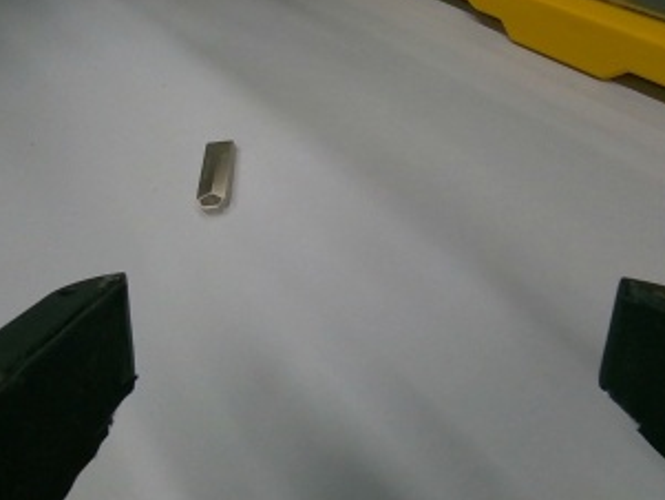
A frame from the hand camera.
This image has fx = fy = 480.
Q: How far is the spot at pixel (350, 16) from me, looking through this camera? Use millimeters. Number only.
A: 266
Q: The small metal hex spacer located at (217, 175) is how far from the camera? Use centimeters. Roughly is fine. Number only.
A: 20
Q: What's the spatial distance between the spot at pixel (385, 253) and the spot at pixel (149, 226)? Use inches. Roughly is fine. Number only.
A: 4
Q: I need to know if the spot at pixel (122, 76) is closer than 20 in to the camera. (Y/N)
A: Y.
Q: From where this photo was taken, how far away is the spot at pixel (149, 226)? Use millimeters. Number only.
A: 188
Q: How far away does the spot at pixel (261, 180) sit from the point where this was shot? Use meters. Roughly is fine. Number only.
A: 0.20
